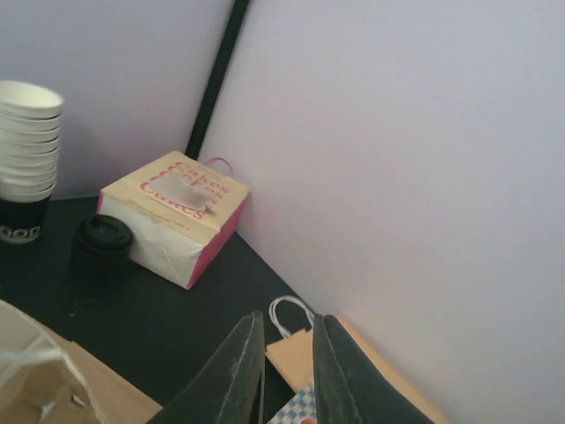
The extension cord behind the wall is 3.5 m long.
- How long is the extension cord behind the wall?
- The extension cord is 3.5 m long.
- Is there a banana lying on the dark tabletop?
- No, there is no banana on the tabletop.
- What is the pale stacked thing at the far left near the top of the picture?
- A stack of white cups
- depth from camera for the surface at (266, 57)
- 0.765 m
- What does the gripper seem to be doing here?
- Reaching toward a checkered item
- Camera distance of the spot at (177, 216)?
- 0.621 m
